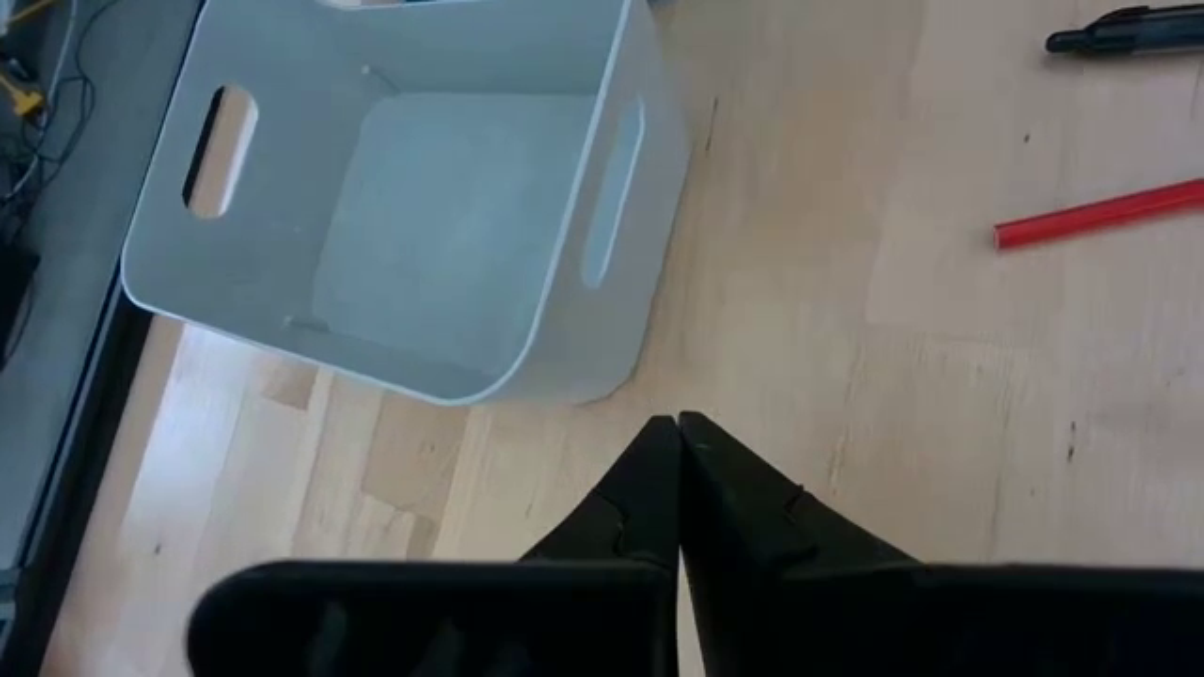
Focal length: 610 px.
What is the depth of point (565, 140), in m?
0.256
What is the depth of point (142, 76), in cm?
204.8
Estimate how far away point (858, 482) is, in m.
0.189
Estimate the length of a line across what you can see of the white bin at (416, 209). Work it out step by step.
True size ≈ 21.0 cm
Edges: (140, 202), (678, 202)
Apparent size = 678 - 140 = 538 px
